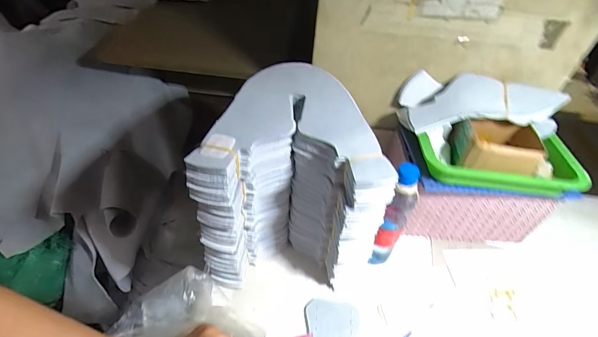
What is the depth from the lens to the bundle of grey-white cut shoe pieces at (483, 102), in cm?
57.5
